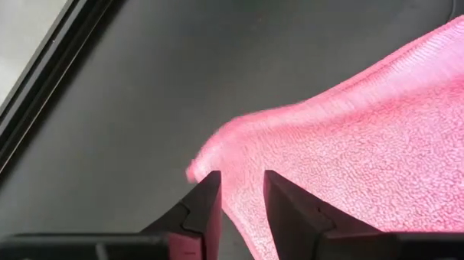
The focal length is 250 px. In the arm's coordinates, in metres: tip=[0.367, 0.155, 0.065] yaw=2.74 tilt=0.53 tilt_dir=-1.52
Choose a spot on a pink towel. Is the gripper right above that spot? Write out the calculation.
Pink towel: pixel (364, 144)
Where the gripper would land: (259, 178)
Gap right in the picture ≈ 0.067 m
Gap up in the picture ≈ 0.022 m
Picture right, in the arm's axes = (cos(yaw), sin(yaw)) = (cos(2.74), sin(2.74)) = (-0.920, 0.391)
Picture up, in the arm's axes = (-sin(yaw), cos(yaw)) = (-0.391, -0.920)
Move = gap right * picture right + gap up * picture up = 0.067 * (-0.920, 0.391) + 0.022 * (-0.391, -0.920) = (-0.070, 0.006) m
Goal = tip + move = (0.367, 0.155) + (-0.070, 0.006) = (0.297, 0.161) m
Distance to move = sqrt((-0.070)^2 + 0.006^2) = 0.070 m
Lined up (within 0.02 m)? 0.070 >= 0.02, so no
